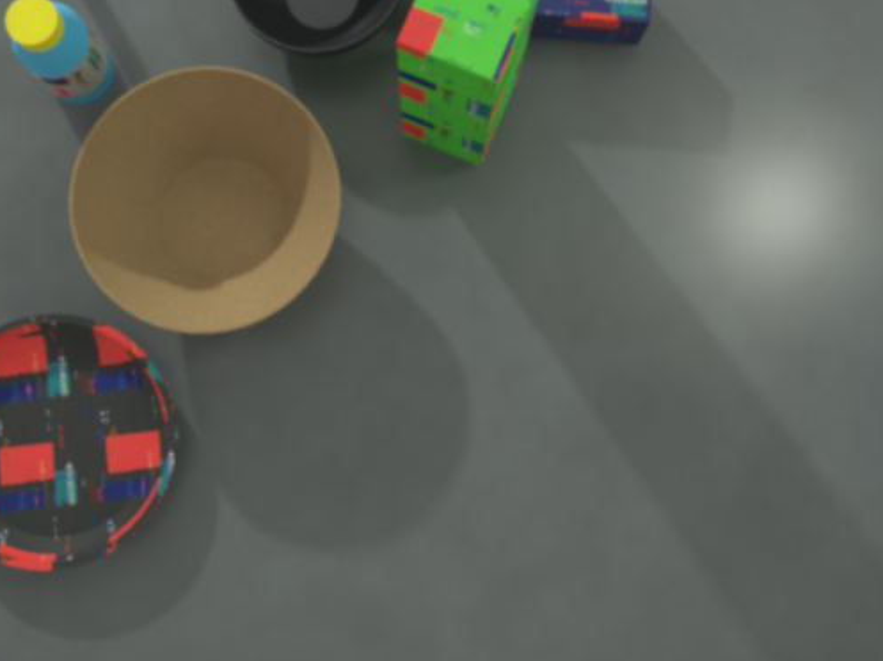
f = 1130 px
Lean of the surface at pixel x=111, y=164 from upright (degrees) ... 33 degrees
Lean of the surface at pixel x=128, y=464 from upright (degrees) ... 90 degrees
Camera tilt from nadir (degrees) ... 5 degrees
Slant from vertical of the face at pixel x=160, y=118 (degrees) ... 35 degrees
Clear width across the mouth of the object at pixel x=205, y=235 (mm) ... 158 mm
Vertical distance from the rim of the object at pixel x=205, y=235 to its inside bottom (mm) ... 58 mm
